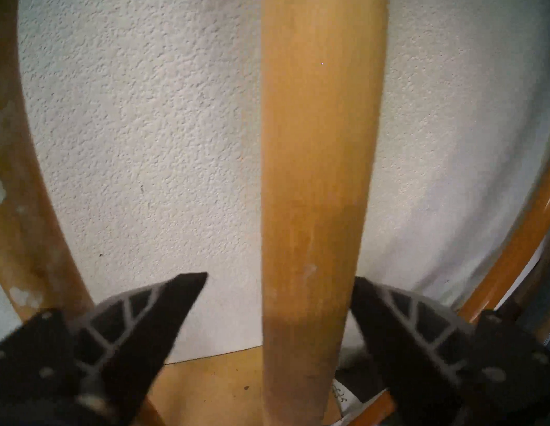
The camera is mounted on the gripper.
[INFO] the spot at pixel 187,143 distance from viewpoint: 18.2 centimeters
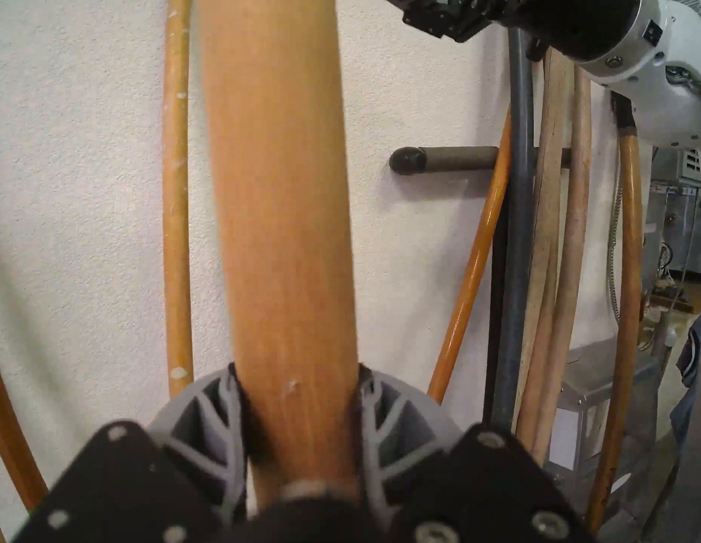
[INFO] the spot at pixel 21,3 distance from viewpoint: 26.8 centimeters
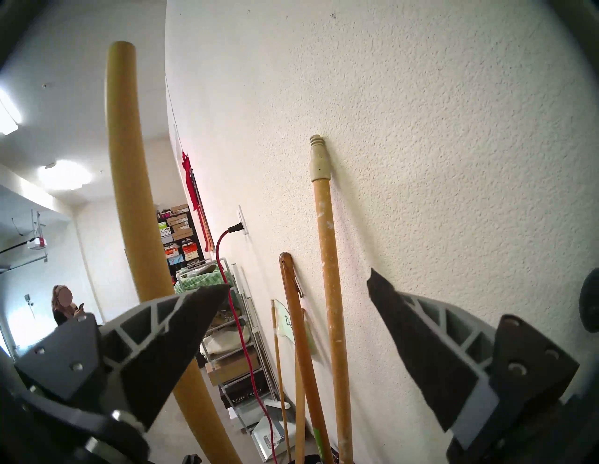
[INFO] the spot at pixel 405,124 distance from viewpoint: 22.7 centimeters
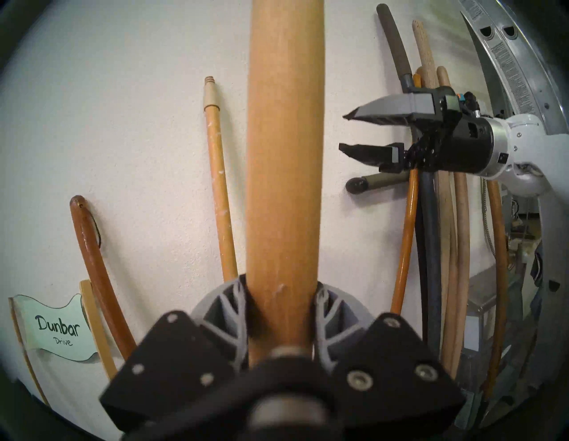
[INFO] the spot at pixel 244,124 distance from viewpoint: 41.7 centimeters
